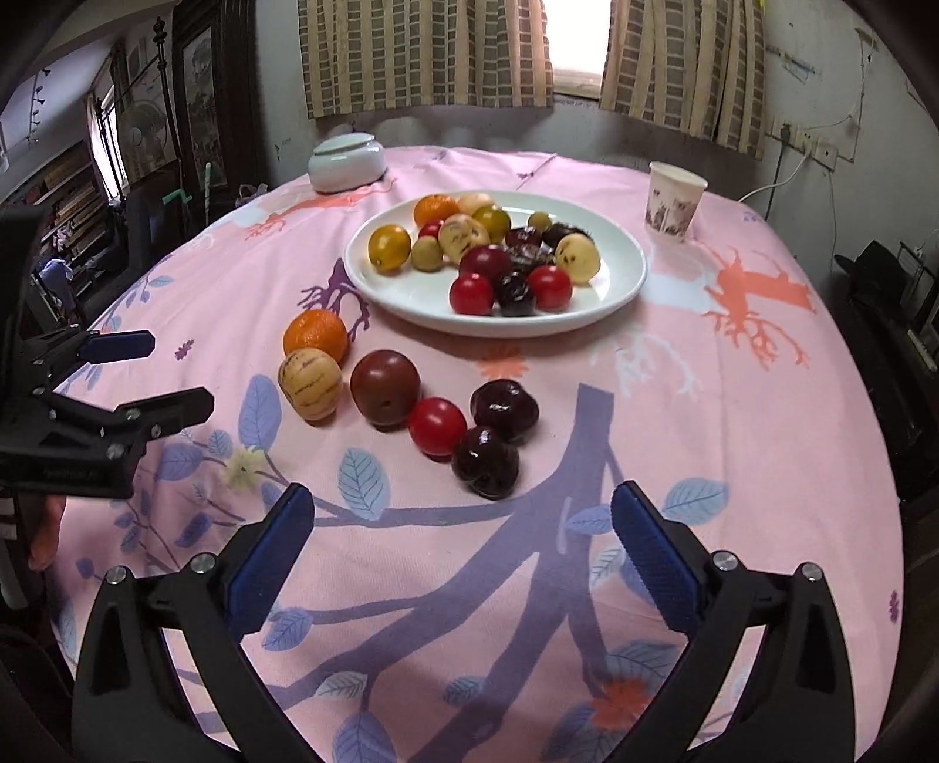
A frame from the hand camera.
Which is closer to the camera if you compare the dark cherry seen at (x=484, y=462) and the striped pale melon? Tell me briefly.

The dark cherry is closest.

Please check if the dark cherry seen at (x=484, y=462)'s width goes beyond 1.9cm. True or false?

True

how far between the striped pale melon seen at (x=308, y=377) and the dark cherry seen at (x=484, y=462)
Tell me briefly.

Roughly 10.4cm in a straight line.

